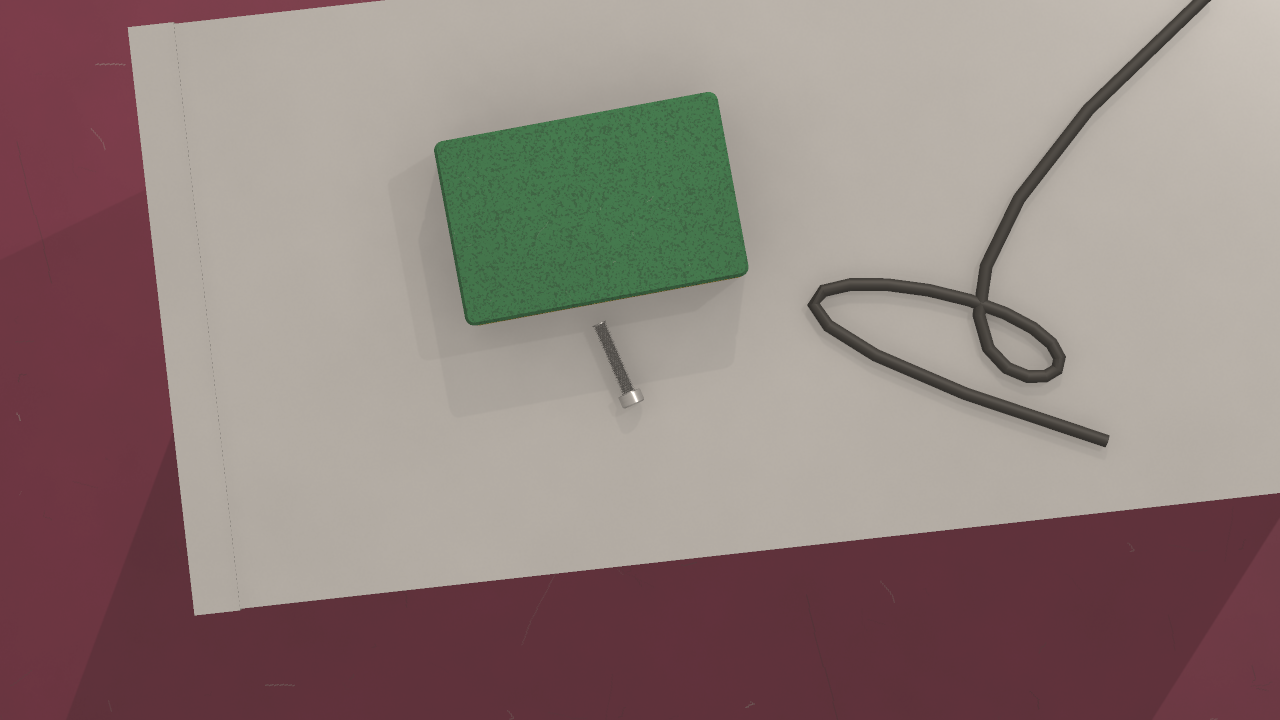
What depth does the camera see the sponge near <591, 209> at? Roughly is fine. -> roughly 35 in
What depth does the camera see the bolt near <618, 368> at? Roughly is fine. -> roughly 36 in
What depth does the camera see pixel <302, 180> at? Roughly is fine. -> roughly 36 in
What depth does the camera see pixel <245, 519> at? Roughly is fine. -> roughly 36 in
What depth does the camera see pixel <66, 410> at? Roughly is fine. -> roughly 53 in
